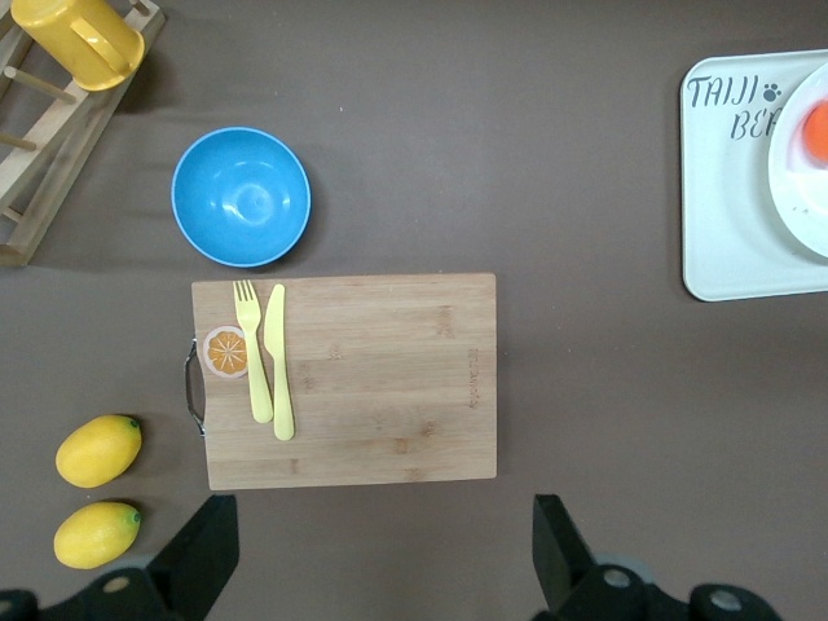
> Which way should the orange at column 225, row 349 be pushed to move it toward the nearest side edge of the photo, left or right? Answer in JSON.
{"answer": "left"}
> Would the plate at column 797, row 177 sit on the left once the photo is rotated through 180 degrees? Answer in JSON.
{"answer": "yes"}
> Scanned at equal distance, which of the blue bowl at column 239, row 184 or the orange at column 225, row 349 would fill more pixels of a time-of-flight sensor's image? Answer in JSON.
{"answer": "the blue bowl"}
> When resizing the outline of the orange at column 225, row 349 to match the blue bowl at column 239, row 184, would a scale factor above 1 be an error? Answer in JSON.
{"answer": "no"}
